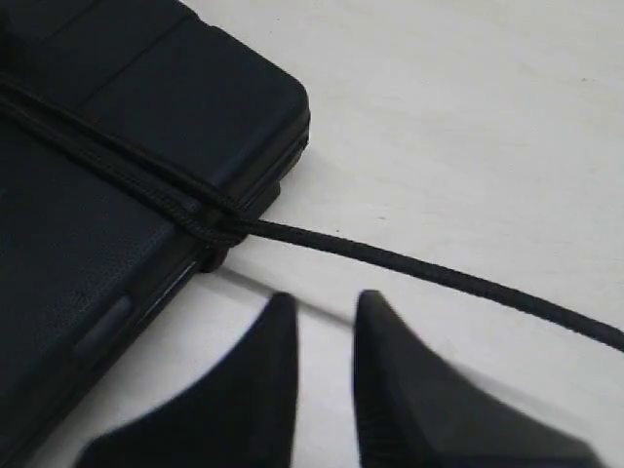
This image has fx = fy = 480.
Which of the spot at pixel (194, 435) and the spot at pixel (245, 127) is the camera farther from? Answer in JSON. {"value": "spot at pixel (245, 127)"}
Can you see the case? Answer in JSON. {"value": true}
